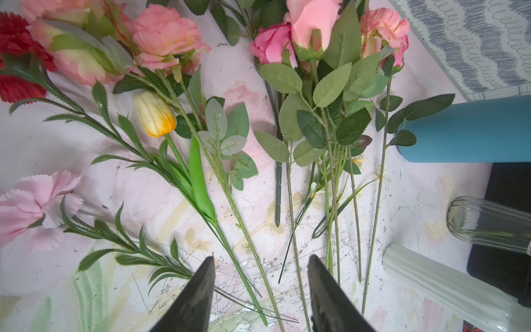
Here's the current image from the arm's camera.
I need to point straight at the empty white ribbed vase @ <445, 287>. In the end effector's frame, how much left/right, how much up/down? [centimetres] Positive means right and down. (28.0, 20.0)
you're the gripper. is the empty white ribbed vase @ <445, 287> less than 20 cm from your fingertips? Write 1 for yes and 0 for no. 0
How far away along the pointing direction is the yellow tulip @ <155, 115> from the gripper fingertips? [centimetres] 12.1
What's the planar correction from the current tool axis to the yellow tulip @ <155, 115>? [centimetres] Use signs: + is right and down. (-10.5, -4.3)
